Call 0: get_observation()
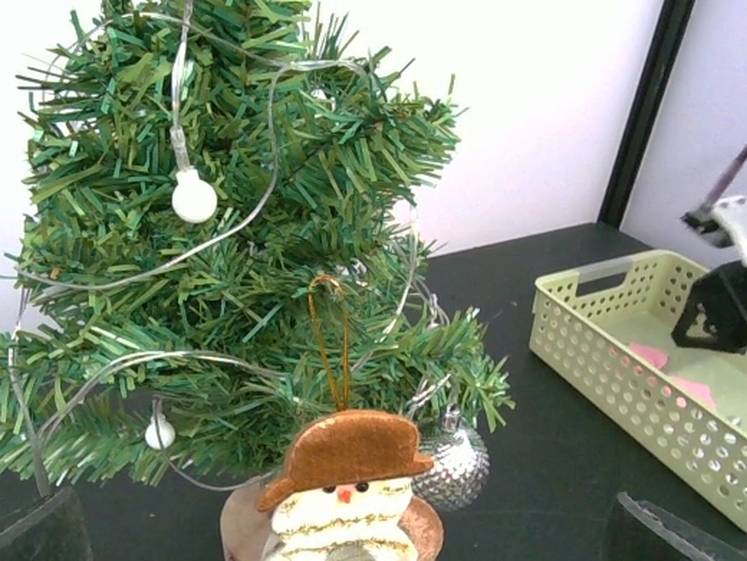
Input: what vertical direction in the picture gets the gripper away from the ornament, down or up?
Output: down
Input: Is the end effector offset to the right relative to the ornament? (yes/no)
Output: yes
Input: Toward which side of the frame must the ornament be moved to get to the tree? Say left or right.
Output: right
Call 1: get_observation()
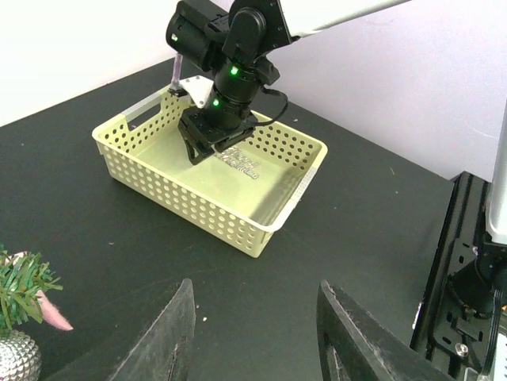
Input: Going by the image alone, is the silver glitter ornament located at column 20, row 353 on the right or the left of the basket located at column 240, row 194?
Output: left
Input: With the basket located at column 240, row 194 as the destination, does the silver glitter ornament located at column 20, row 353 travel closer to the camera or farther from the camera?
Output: farther
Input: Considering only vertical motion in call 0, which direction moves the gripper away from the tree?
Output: down
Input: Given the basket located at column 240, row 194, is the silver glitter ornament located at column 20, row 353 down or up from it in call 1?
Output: down
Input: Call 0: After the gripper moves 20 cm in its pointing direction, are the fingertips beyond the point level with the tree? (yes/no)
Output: yes
